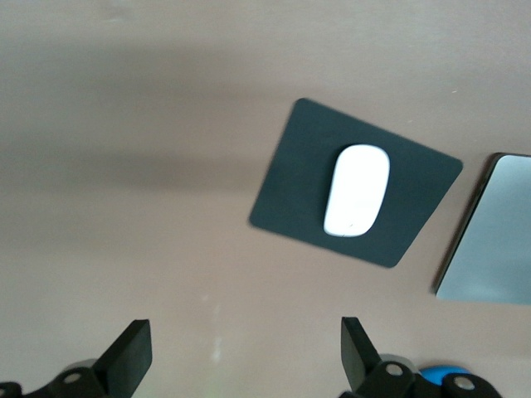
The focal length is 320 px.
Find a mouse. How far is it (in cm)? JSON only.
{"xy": [360, 177], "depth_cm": 34.0}
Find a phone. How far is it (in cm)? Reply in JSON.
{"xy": [487, 267], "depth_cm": 41.5}
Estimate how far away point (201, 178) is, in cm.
36.0
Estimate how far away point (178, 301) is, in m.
0.443
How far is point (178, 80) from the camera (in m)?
0.312
